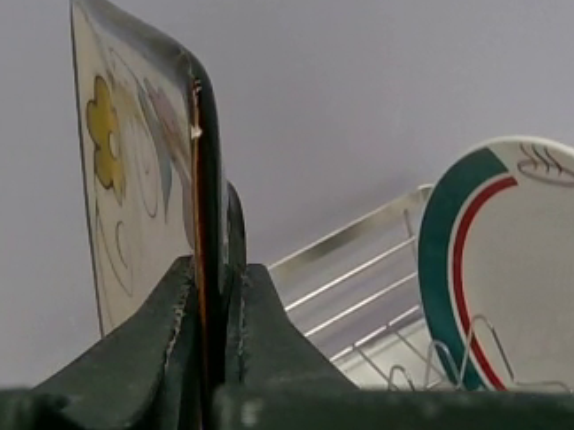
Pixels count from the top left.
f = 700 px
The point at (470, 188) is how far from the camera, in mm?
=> 421 mm.
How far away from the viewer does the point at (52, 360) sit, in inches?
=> 17.2 in.
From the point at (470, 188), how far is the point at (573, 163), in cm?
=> 8.5 cm.
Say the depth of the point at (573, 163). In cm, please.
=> 34.2 cm.
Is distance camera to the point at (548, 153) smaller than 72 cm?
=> Yes.
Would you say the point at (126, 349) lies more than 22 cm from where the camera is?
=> No.
